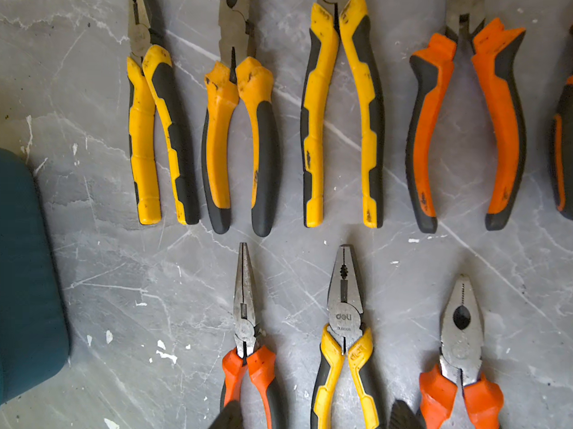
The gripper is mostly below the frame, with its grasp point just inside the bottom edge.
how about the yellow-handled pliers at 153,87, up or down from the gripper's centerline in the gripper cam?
up

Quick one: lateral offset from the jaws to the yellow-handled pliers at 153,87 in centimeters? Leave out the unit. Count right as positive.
-11.6

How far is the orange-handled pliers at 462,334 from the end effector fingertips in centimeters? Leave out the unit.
11.1

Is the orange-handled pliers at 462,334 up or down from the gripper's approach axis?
down

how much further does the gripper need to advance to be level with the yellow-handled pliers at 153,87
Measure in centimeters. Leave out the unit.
18.2

